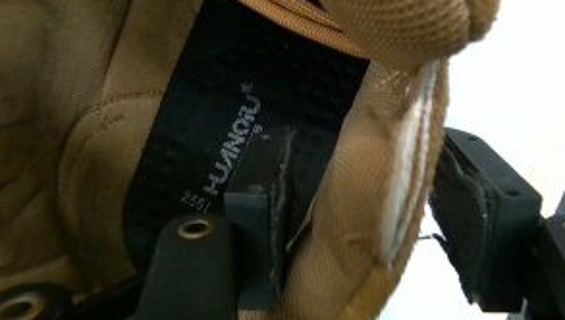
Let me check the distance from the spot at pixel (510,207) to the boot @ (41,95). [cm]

about 11.2 cm

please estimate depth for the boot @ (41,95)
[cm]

about 11.2 cm

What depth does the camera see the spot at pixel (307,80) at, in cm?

about 16.8 cm

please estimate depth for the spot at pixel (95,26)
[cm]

about 12.8 cm

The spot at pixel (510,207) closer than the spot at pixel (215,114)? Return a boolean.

true

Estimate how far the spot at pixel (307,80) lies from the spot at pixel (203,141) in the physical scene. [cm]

about 4.8 cm

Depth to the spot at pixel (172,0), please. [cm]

about 15.7 cm

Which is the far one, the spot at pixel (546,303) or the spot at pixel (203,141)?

the spot at pixel (203,141)

